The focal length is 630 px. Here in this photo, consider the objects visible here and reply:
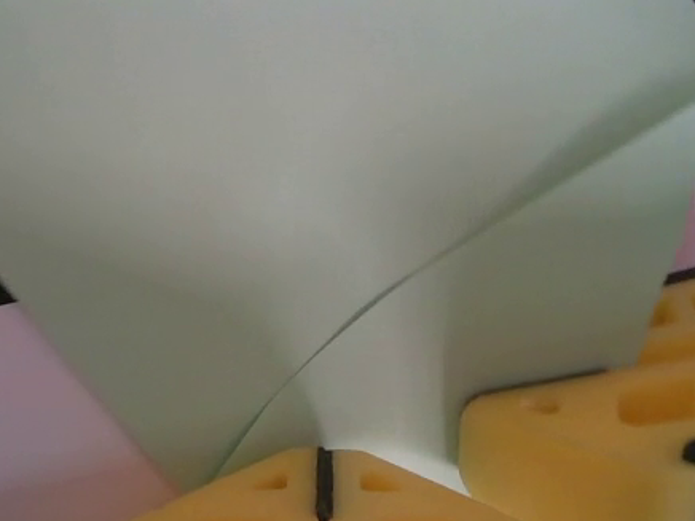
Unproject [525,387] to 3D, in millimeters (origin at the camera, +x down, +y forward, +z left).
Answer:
(20, 99, -27)

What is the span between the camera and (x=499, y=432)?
0.298 ft

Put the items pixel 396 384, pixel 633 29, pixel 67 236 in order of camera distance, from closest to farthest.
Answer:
pixel 67 236, pixel 396 384, pixel 633 29

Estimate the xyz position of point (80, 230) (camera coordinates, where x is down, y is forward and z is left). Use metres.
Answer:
(-0.004, 0.076, 0.033)

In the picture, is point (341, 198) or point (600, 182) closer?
point (341, 198)

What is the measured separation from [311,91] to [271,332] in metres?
0.035

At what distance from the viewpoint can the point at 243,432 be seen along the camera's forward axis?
90 millimetres

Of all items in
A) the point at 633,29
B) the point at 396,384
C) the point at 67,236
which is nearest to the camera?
the point at 67,236

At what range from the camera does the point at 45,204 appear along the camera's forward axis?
0.073 m

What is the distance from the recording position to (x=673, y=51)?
128mm

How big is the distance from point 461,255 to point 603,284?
36mm

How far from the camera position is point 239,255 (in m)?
0.087

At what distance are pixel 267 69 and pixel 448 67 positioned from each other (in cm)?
3.2

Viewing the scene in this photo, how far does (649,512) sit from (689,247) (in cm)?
8.6

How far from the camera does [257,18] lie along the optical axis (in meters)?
0.084

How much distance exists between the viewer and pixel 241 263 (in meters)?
0.087

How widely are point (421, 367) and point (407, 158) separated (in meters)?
0.034

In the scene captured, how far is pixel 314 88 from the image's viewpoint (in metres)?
0.090

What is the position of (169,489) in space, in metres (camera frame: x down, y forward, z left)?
(0.032, 0.086, 0.024)

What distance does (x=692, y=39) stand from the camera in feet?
0.429

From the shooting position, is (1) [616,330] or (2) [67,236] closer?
(2) [67,236]

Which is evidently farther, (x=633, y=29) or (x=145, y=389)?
(x=633, y=29)

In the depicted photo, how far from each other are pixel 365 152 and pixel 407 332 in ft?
0.096
